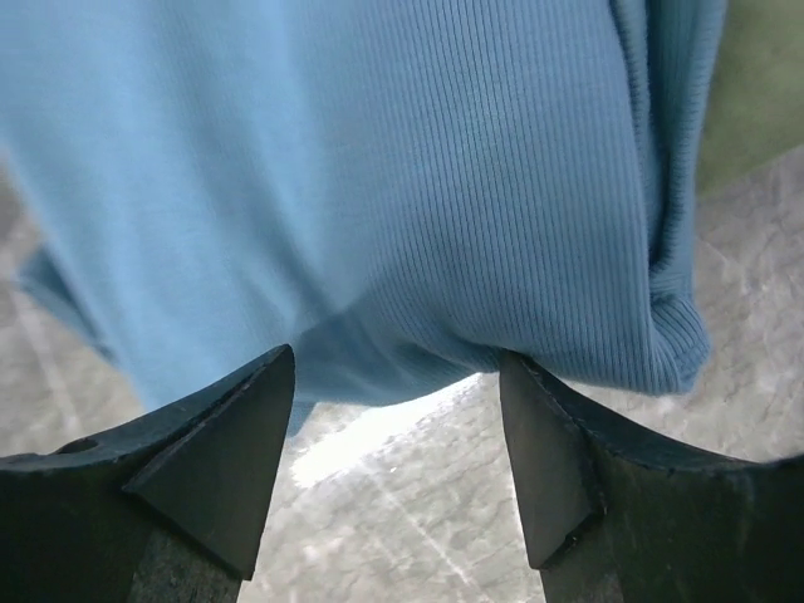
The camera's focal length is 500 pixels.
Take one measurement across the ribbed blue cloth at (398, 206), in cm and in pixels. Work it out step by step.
True span ≈ 20.8 cm
Endpoints: (30, 206), (692, 206)
Span in the image = 692 − 30 = 662 px
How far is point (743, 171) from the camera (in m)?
0.132
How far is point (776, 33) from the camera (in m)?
0.120
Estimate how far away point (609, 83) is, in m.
0.106
